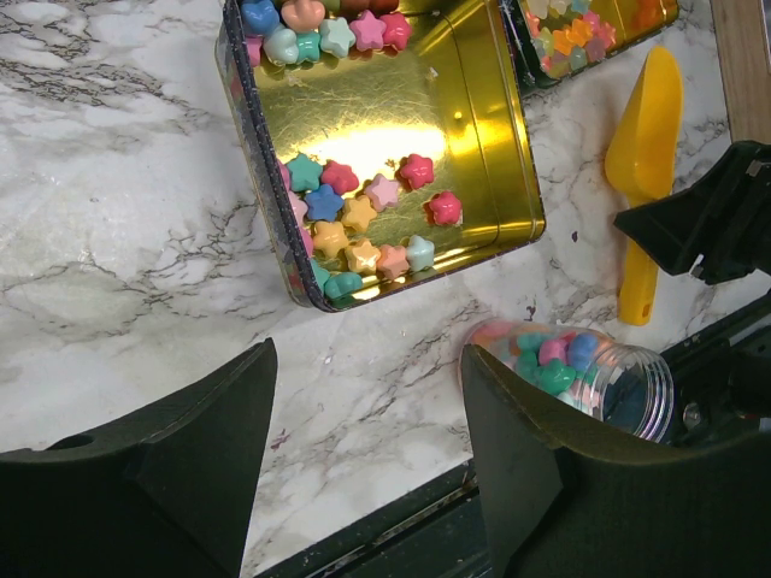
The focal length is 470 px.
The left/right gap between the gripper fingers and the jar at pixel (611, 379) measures 135 mm right.
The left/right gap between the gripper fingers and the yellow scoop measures 217 mm right.
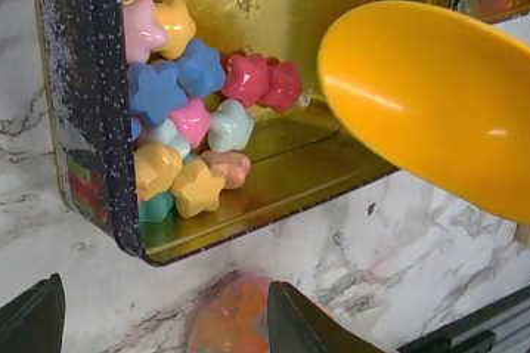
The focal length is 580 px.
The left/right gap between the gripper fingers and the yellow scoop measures 109 mm right.
